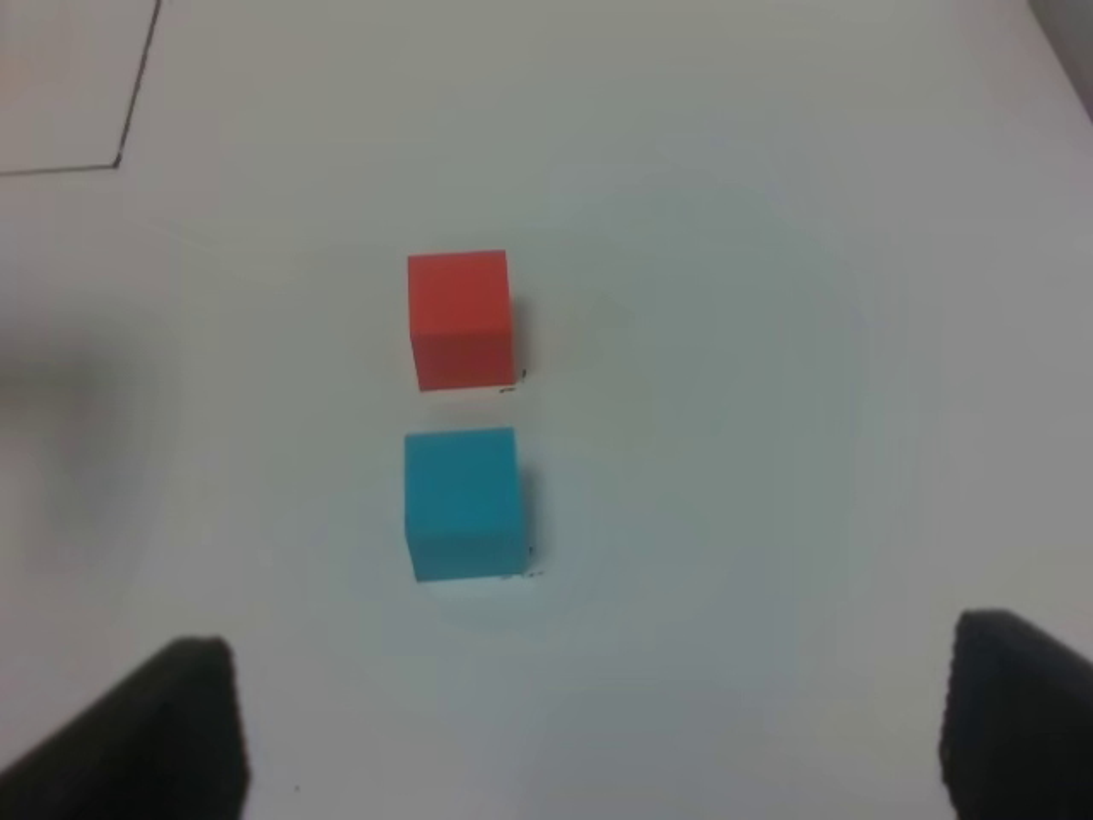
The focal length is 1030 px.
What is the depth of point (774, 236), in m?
0.481
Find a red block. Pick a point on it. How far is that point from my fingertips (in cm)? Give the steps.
Where the fingertips would meet: pixel (582, 680), depth ≈ 12.0 cm
Red block: pixel (461, 315), depth ≈ 40.3 cm
Forward = object depth - fingertip depth = 40.3 - 12.0 = 28.3 cm
Right of the fingertips ≈ -3.6 cm
Down from the fingertips ≈ -7.0 cm
Distance = sqrt(forward^2 + right^2 + down^2) = sqrt(28.3^2 + (-3.6)^2 + (-7.0)^2) = 29.4 cm
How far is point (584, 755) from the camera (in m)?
0.347
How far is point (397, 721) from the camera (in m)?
0.355
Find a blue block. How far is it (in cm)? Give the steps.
Position in the image: (465, 504)
Edges: (458, 433), (469, 576)
Span in the image = sqrt((469 - 458)^2 + (576 - 433)^2) = 143 px
True span ≈ 5.3 cm
Distance = focal length * true span / span in the image = 1030 * 5.3 / 143 = 38.2 cm
